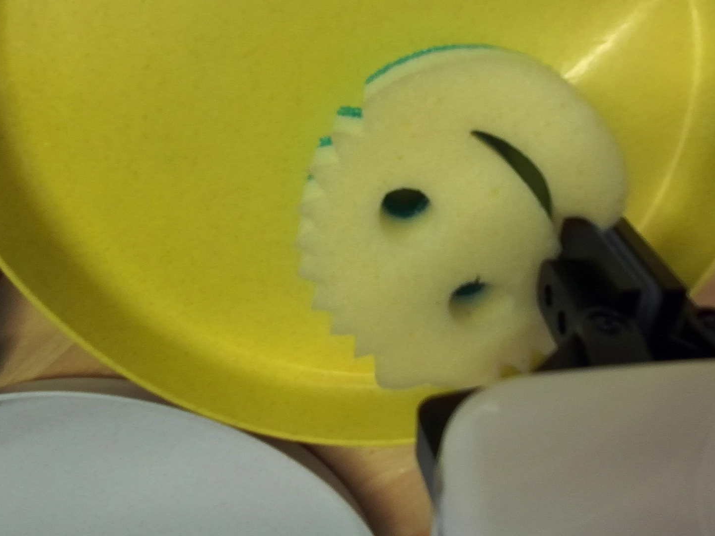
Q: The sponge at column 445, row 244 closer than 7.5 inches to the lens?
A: Yes.
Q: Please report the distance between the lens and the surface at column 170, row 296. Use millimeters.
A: 203 millimeters.
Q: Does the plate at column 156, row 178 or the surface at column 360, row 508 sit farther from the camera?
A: The surface at column 360, row 508.
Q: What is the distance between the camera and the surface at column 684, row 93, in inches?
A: 6.4 inches.
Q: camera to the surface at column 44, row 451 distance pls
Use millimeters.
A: 239 millimeters.
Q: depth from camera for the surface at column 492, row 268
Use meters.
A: 0.152 meters.
